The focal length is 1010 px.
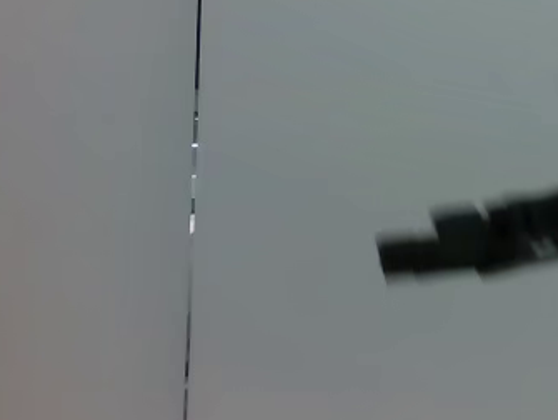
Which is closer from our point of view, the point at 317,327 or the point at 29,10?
the point at 29,10

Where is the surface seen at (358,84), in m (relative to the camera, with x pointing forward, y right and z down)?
(0.871, 0.069, -0.109)

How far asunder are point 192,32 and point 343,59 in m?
0.148

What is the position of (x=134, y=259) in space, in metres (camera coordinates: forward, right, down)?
(0.841, -0.119, 0.040)

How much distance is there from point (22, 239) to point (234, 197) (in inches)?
9.14

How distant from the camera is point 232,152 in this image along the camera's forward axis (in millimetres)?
909

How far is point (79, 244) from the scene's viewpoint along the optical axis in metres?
0.778

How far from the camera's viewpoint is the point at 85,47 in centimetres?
78.6

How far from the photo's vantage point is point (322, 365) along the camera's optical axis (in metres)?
0.861

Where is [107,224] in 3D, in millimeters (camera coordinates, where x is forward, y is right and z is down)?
(808, -135, 11)

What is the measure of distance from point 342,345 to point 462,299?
0.359 feet

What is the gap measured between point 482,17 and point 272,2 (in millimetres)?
192

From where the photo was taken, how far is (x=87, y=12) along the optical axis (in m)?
0.789

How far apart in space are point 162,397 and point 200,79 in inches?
11.19

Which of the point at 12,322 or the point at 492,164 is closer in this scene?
the point at 12,322

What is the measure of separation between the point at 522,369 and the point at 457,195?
147mm

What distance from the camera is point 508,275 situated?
2.659ft

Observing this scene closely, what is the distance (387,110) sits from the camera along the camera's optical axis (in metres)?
0.859

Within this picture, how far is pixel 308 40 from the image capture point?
2.926 feet

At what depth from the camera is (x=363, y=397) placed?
2.773 feet
